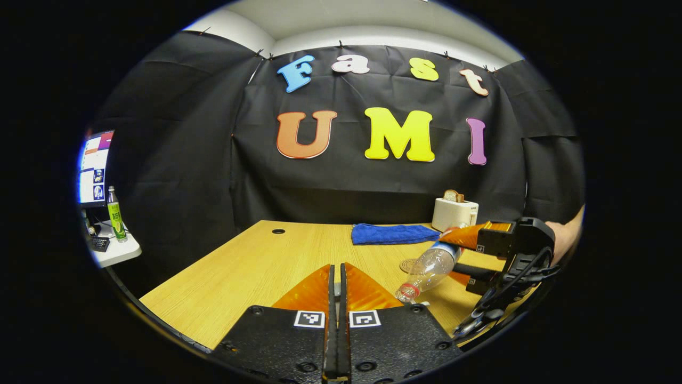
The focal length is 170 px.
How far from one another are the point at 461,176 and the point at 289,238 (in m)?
0.853

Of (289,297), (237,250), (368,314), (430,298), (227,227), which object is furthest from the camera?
(227,227)

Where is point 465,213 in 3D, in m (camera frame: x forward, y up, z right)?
(0.511, -0.073, 0.474)

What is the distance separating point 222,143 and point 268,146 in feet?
0.914

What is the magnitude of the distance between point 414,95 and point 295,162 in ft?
2.441

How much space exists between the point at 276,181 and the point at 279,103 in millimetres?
508

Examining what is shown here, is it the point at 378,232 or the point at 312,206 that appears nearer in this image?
the point at 378,232

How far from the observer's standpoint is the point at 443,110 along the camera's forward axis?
26.38 inches

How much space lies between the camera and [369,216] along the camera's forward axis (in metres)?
0.767

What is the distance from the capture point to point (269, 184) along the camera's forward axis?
787 mm

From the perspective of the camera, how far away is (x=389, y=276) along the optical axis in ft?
1.155

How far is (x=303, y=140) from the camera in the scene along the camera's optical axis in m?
0.773

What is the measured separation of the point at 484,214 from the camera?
708 mm

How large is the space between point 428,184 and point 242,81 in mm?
1288

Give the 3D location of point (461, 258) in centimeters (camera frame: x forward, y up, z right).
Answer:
(38.4, -21.4, 36.9)

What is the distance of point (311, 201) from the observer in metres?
0.779

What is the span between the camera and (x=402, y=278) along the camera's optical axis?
0.338 meters

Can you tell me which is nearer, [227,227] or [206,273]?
[206,273]

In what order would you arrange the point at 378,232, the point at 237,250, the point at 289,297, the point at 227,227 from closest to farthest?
the point at 289,297, the point at 237,250, the point at 378,232, the point at 227,227

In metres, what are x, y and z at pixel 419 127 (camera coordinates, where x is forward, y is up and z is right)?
(0.700, 0.383, 0.389)

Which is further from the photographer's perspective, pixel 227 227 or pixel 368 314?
pixel 227 227

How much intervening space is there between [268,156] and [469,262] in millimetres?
966

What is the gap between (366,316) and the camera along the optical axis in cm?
6.3
